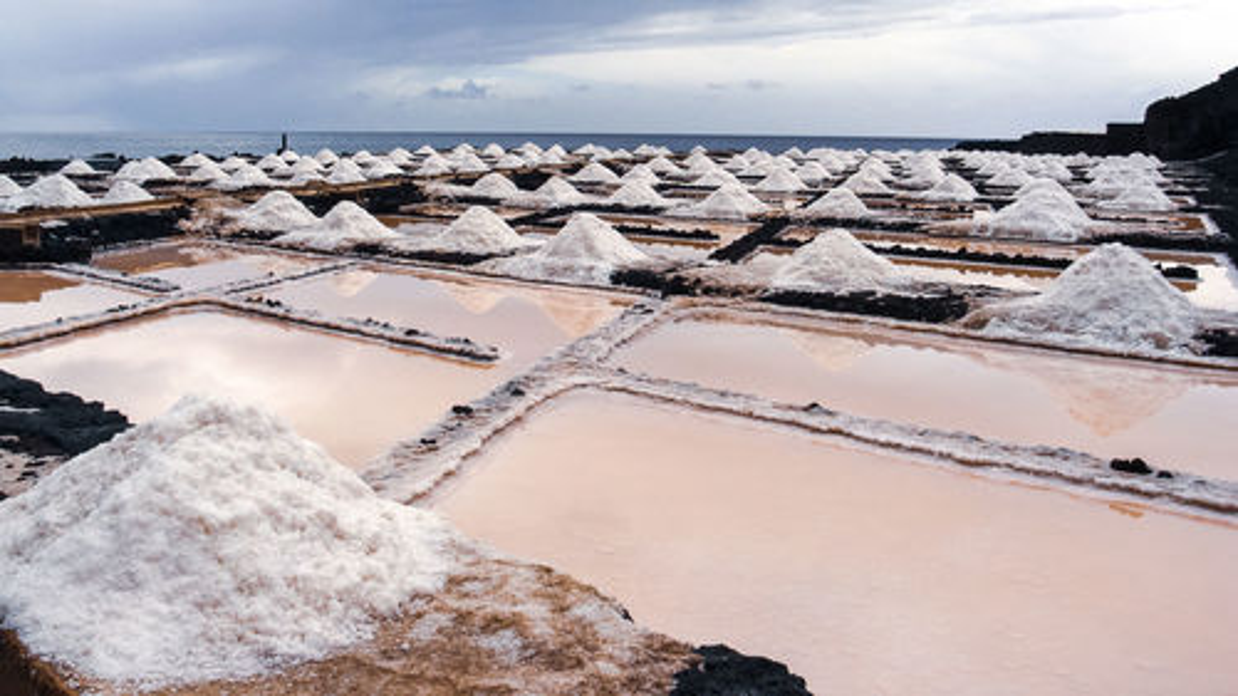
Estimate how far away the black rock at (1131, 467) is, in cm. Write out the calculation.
Edge pixels: (1109, 465), (1152, 468)
Real size ≈ 29.8 cm
Size in the image = √((1152 - 1109)² + (468 - 465)²) = 43 px
Focal length ≈ 750 px
Depth = focal length · real size / size in the image = 750 · 29.8 / 43 = 519.8 cm
